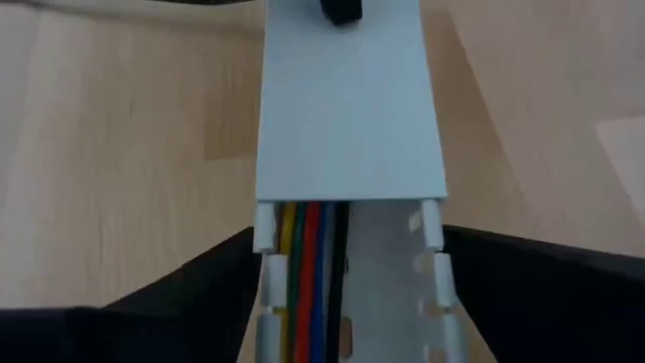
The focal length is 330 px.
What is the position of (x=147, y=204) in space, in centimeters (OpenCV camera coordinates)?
(-7.4, 0.8, 13.6)

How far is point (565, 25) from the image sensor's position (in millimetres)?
165

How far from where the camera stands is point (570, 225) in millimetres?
129

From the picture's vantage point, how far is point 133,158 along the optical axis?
0.143 m

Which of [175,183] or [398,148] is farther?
[175,183]

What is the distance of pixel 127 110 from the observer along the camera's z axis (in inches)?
5.99

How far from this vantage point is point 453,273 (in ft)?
0.272

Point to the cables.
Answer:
[309, 272]

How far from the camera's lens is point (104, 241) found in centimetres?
13.1

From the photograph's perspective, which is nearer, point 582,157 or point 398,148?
point 398,148

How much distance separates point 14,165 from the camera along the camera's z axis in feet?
0.470

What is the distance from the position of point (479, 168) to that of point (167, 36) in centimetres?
16.5

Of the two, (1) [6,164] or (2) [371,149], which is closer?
(2) [371,149]

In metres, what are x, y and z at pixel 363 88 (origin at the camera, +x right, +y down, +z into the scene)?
(0.011, -0.027, 0.091)

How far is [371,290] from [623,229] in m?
0.108

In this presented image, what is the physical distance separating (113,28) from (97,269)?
125mm

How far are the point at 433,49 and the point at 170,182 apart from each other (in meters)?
0.139

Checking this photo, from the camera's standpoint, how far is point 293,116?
0.088 meters
